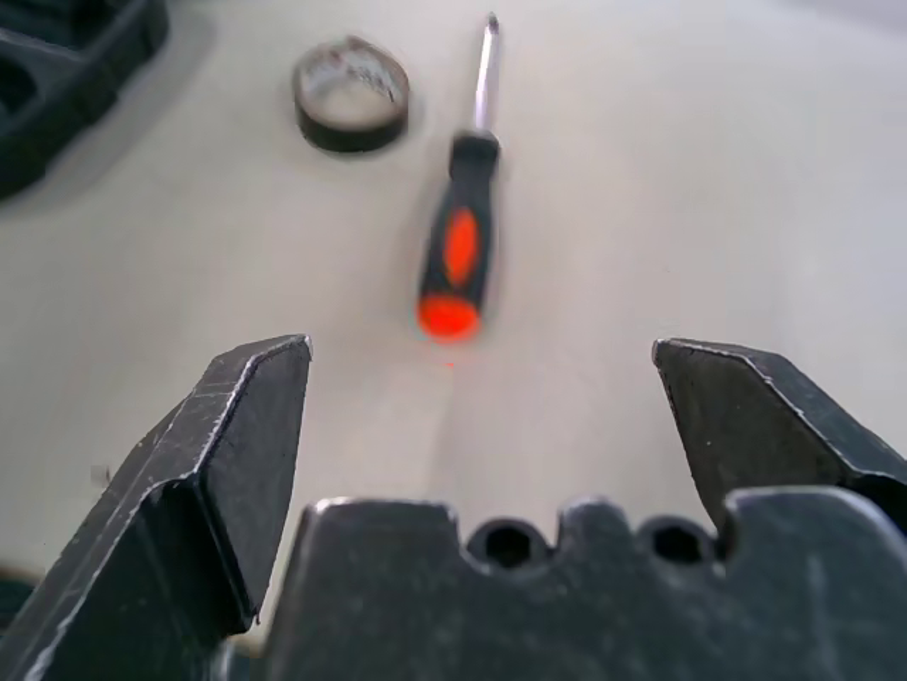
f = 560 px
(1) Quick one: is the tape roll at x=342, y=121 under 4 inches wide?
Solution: Yes
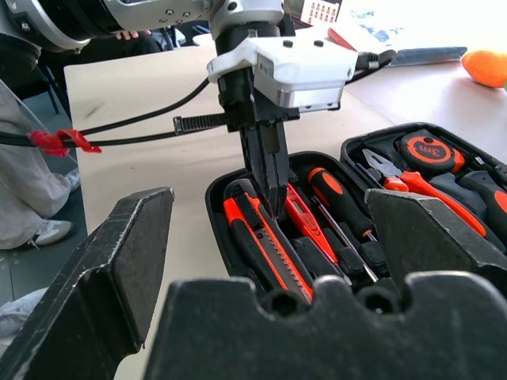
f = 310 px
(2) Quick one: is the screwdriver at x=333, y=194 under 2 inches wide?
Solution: Yes
